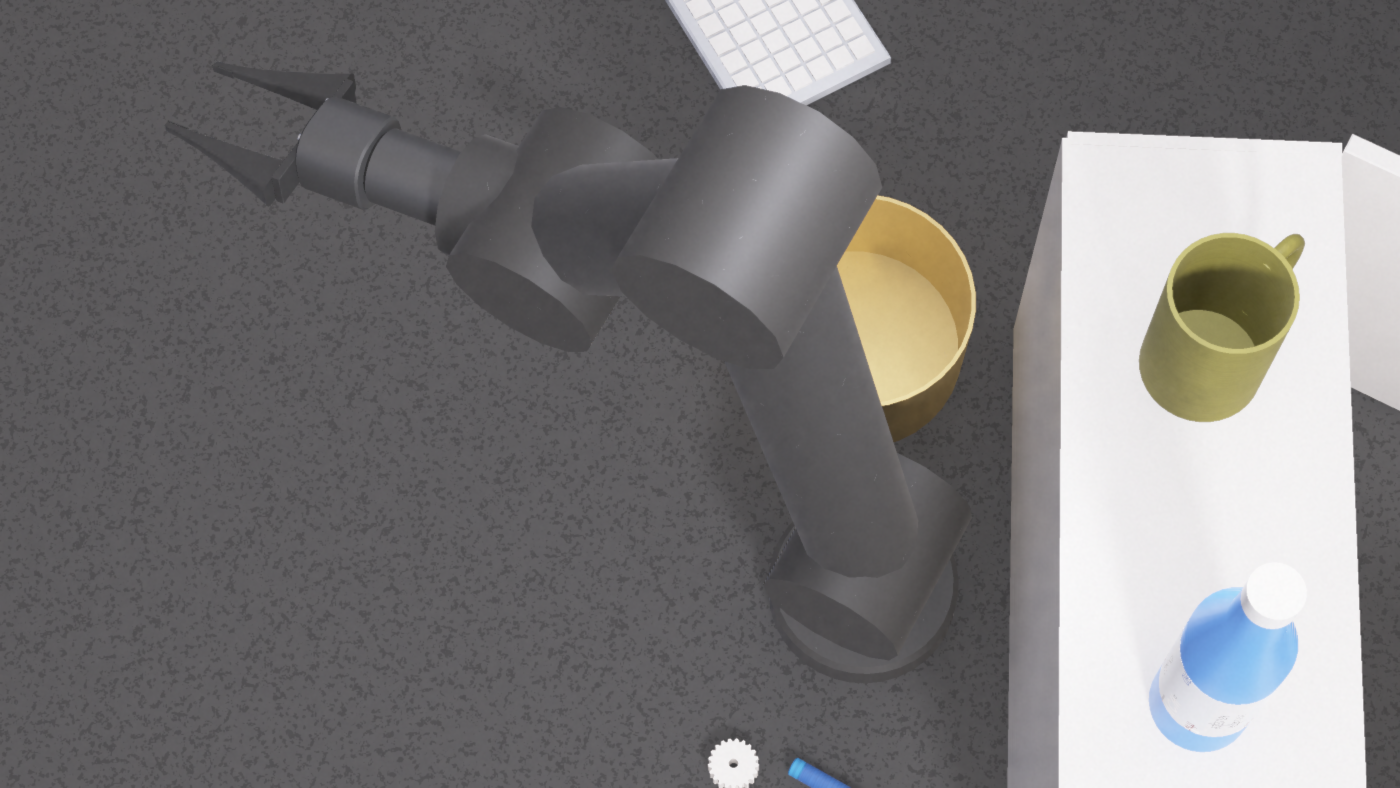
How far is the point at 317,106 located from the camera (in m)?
1.618

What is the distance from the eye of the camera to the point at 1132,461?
59.76 inches

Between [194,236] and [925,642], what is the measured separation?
0.656 meters

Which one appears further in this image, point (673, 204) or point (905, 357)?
point (905, 357)

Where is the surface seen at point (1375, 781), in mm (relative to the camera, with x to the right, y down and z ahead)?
(483, 277, 1768)

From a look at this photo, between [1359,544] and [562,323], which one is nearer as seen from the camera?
[562,323]

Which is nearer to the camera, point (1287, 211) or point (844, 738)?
point (1287, 211)

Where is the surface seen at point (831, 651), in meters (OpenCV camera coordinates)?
(0.094, 0.185, 1.774)

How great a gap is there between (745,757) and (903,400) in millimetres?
280

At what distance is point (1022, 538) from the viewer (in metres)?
1.745

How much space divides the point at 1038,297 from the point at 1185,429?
0.216m

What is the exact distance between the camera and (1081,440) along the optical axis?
152.4cm

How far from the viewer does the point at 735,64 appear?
6.452ft

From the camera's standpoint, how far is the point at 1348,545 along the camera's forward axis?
149.6 centimetres

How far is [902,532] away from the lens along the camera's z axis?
1647 mm

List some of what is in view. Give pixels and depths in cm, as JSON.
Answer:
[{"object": "bottle", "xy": [1229, 660], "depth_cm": 130.6}, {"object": "mug", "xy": [1224, 312], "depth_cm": 154.3}]

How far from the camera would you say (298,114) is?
197.7cm

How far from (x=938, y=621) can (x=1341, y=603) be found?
36.8 centimetres
